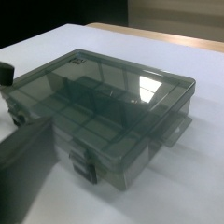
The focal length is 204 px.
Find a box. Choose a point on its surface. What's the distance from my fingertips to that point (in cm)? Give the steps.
Where the fingertips would meet: pixel (144, 123), depth ≈ 11.2 cm
Box: pixel (108, 102), depth ≈ 22.6 cm
Ahead = object depth - fingertip depth = 22.6 - 11.2 = 11.4 cm
Right of the fingertips ≈ -3.1 cm
Down from the fingertips ≈ -1.7 cm
Total distance = √(ahead² + right² + down²) = √(11.4² + (-3.1)² + (-1.7)²) = 11.9 cm
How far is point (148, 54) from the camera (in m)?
0.385
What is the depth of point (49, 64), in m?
0.285
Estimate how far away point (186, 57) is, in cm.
36.0
